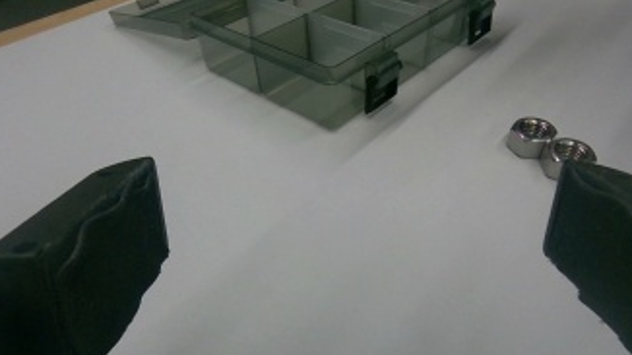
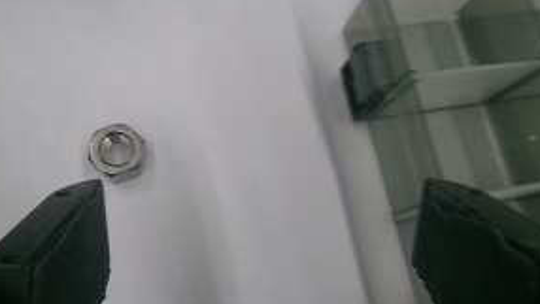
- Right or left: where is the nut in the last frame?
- Left
